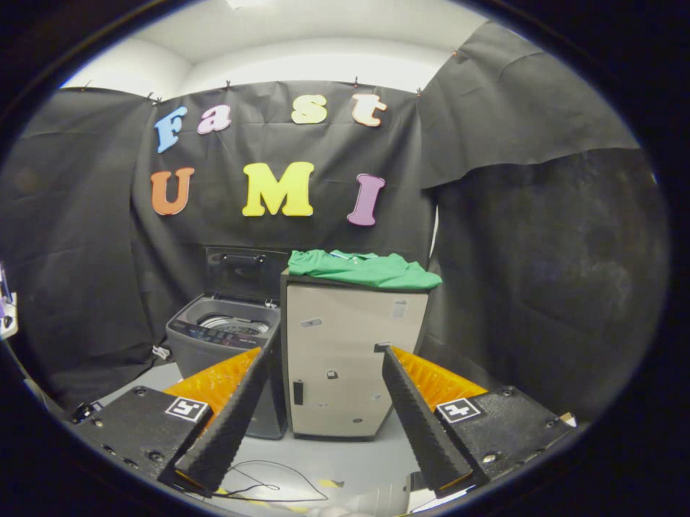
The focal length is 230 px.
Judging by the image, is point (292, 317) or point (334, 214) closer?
point (292, 317)

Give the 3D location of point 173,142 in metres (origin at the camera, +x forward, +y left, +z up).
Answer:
(0.872, 0.963, 0.777)

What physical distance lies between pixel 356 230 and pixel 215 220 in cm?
73.9

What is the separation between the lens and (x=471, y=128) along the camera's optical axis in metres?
0.60

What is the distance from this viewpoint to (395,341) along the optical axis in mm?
573

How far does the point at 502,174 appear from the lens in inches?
23.07

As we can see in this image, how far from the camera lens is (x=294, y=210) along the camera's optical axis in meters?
1.10

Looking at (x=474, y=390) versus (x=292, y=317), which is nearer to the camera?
(x=474, y=390)

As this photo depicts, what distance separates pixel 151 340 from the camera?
101.9 centimetres

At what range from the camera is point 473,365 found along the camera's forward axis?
2.528ft

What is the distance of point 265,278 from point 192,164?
86.1 cm

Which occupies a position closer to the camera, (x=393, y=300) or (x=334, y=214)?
(x=393, y=300)

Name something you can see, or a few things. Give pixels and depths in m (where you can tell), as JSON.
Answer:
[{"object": "grey floor", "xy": [353, 457]}, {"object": "grey top-loading washing machine", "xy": [223, 337], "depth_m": 0.547}, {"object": "beige cabinet", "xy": [346, 352], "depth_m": 0.576}, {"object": "thin black cable", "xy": [272, 485]}, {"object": "green garment", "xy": [366, 269], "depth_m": 0.574}]

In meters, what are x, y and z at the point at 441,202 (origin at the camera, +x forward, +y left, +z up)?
(1.021, -0.470, 0.312)

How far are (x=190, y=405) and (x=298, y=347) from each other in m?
0.55

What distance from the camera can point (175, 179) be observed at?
947 millimetres

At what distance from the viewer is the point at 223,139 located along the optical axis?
945 mm

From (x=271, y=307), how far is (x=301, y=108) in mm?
1177
